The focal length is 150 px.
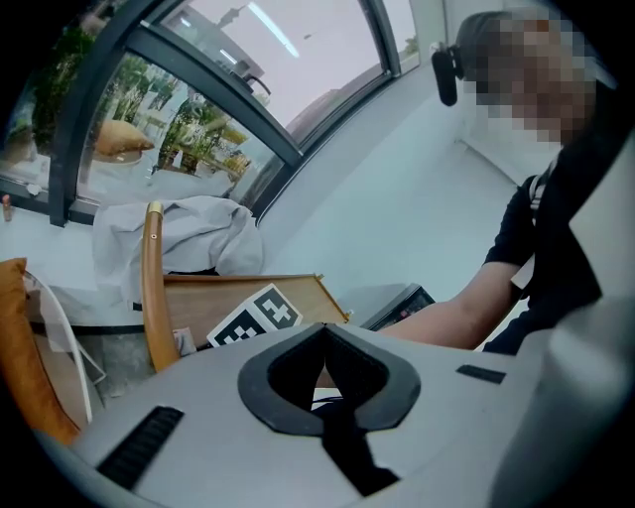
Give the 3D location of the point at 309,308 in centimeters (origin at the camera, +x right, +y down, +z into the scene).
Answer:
(-4.1, 21.1, 53.8)

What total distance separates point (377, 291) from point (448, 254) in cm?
77.7

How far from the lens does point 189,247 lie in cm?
42.5

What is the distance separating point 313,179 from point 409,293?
1.04 m

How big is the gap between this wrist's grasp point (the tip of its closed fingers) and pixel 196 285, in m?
0.32

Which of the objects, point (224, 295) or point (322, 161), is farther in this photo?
point (322, 161)

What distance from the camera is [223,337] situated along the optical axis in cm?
12.4

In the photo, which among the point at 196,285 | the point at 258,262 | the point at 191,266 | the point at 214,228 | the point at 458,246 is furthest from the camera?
the point at 458,246

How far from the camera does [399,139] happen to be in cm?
58.6

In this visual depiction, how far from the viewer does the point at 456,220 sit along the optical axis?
44.44 inches

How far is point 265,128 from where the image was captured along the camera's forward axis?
48.0 centimetres

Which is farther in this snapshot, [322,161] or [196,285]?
[322,161]

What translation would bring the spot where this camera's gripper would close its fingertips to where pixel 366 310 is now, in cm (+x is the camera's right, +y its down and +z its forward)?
(46.6, 54.0, 131.9)

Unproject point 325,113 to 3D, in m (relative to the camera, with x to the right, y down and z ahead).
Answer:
(0.030, -0.696, 0.593)

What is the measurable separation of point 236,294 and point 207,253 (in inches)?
9.59

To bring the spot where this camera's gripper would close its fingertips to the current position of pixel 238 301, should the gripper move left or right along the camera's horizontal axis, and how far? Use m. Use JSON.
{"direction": "left", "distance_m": 0.209}

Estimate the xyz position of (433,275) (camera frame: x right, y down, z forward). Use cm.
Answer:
(105.6, 22.0, 119.7)

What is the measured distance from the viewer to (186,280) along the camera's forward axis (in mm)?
248

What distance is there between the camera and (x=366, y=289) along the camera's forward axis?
143.7cm

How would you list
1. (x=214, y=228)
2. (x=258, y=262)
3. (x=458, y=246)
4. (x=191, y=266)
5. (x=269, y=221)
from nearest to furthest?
(x=191, y=266) < (x=214, y=228) < (x=258, y=262) < (x=269, y=221) < (x=458, y=246)

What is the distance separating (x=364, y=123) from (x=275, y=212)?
639mm

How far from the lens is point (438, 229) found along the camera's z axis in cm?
120.2

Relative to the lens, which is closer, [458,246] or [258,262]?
[258,262]

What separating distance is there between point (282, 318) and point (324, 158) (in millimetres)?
728

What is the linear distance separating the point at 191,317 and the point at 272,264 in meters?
0.53

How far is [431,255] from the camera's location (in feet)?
4.00

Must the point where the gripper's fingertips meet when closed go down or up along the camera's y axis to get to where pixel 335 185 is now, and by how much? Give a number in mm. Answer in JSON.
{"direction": "up", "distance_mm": 346}
